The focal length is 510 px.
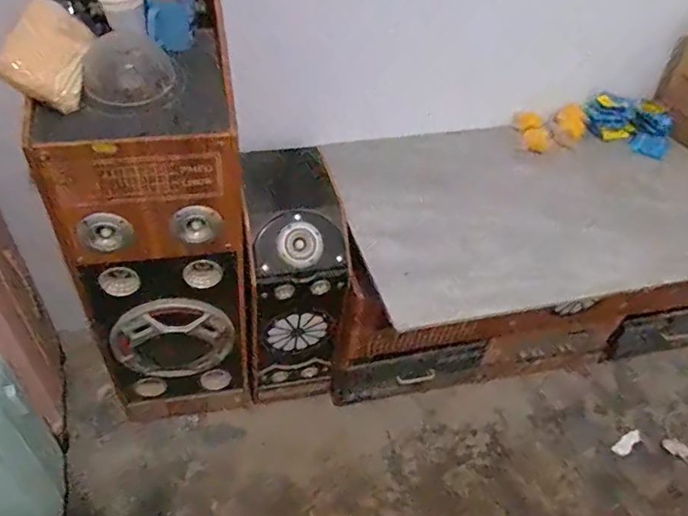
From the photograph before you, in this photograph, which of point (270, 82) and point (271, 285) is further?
point (270, 82)

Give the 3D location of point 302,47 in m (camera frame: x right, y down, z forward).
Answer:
(-0.098, -0.484, 1.179)

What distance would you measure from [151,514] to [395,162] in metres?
1.044

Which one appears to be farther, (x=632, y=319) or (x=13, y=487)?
(x=632, y=319)

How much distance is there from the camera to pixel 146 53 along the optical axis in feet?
2.490

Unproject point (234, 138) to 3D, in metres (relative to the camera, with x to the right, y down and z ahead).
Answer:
(-0.176, -0.192, 0.811)

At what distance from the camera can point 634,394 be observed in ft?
5.292

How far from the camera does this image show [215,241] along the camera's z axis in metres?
0.958

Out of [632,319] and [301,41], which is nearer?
[301,41]

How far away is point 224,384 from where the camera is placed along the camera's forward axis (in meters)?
1.374

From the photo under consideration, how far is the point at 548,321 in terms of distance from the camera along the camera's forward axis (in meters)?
1.449

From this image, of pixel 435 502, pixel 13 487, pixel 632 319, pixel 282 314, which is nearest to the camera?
pixel 13 487

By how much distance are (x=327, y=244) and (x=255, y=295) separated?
0.191m

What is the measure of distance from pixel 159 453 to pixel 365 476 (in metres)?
0.541

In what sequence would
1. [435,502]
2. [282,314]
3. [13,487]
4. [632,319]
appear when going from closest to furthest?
[13,487]
[282,314]
[435,502]
[632,319]

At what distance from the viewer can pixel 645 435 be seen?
1552 mm

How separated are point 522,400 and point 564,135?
2.543ft

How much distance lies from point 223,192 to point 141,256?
0.207 meters

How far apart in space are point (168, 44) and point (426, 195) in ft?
2.171

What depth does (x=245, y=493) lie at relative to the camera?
1.270m

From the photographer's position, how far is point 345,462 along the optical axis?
4.431 feet

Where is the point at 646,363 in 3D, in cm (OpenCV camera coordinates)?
(90.8, 32.0, 165.7)

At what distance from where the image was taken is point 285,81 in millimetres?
1225
